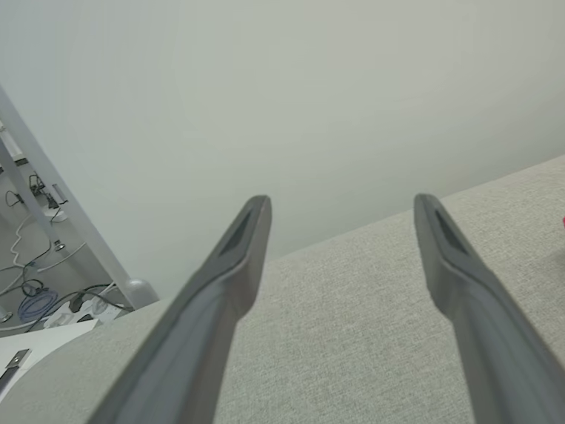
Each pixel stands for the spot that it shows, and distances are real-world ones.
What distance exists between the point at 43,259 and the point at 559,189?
166.1 cm

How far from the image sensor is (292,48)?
51.0 centimetres

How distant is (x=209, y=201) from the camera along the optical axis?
2.071 ft

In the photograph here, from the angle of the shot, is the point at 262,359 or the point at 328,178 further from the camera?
the point at 328,178

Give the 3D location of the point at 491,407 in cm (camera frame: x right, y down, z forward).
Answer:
(3.4, 3.2, 5.7)

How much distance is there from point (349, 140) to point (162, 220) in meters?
0.345

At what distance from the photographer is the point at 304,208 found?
65.7 centimetres

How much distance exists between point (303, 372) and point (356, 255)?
0.136 m

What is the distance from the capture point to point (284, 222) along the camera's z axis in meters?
0.667

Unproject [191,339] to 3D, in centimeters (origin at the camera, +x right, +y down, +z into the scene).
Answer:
(-1.6, 2.2, 6.9)

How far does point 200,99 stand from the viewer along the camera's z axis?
0.539 metres

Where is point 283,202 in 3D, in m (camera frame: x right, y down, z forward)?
(0.005, -0.017, 0.645)

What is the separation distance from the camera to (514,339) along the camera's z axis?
0.059 metres

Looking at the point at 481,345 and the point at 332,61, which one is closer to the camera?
the point at 481,345

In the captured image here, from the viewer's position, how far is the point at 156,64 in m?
0.508

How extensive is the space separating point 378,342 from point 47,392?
12.65 inches

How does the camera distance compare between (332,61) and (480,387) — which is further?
(332,61)

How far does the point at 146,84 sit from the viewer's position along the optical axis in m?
0.521

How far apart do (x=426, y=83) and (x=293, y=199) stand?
0.984 ft

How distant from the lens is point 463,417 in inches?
8.58

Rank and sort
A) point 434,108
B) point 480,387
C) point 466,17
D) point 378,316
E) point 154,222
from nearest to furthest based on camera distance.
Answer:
1. point 480,387
2. point 378,316
3. point 466,17
4. point 434,108
5. point 154,222

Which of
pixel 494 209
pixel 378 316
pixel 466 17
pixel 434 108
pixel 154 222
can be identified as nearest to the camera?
pixel 378 316

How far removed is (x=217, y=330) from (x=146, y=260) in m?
0.654
